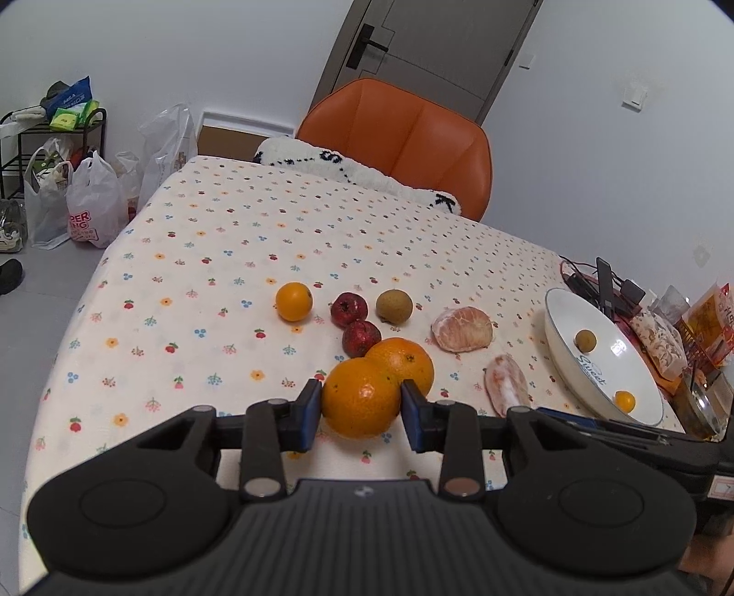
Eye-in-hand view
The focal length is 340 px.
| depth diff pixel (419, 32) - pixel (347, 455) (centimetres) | 104.5 |
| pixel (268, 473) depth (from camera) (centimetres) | 6.6 |
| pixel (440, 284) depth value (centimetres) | 34.2 |
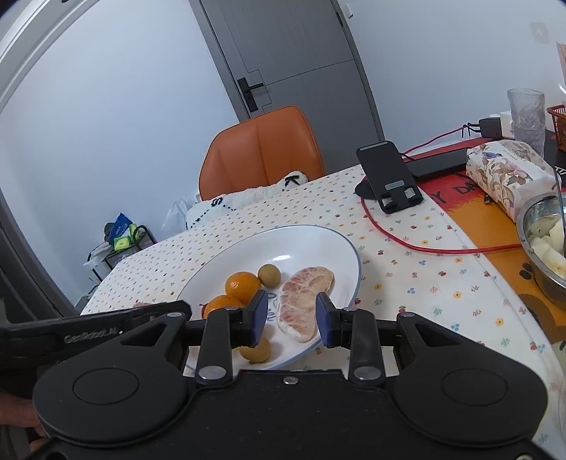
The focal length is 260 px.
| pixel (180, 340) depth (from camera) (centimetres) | 7.8 |
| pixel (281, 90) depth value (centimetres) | 150.4 |
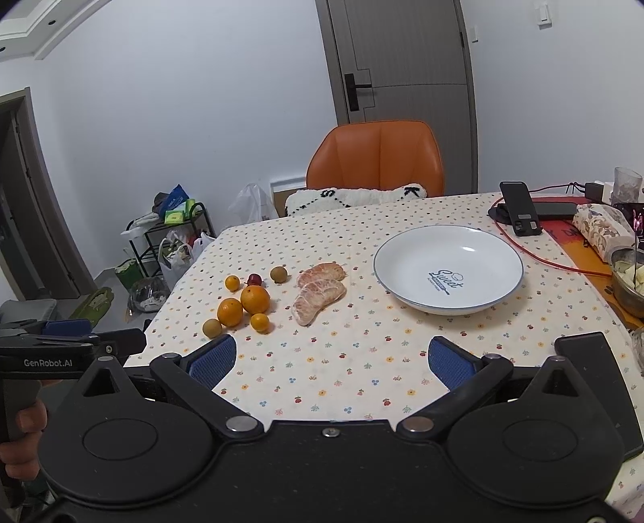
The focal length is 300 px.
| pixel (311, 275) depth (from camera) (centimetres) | 44.6 |
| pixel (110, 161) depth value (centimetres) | 175.7 |
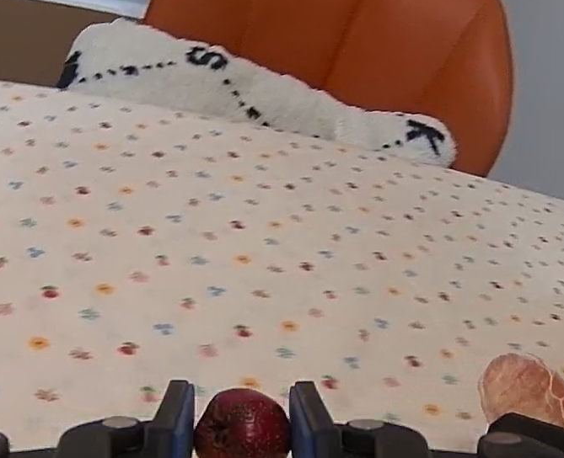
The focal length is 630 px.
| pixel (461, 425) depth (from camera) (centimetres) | 27.7 |
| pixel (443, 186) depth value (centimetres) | 51.2 |
